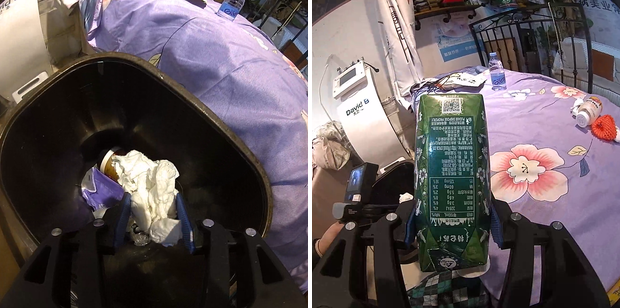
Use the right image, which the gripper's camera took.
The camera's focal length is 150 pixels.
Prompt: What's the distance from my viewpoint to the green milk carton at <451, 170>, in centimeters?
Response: 8.4 centimeters

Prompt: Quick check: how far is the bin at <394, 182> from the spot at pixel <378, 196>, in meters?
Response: 0.074 meters

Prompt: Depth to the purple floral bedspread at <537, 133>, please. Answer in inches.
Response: 12.6 inches

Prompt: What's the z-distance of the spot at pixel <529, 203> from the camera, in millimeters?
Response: 200 millimeters

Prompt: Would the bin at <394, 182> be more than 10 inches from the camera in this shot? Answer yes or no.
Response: yes

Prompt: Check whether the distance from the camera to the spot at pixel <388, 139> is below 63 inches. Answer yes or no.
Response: yes

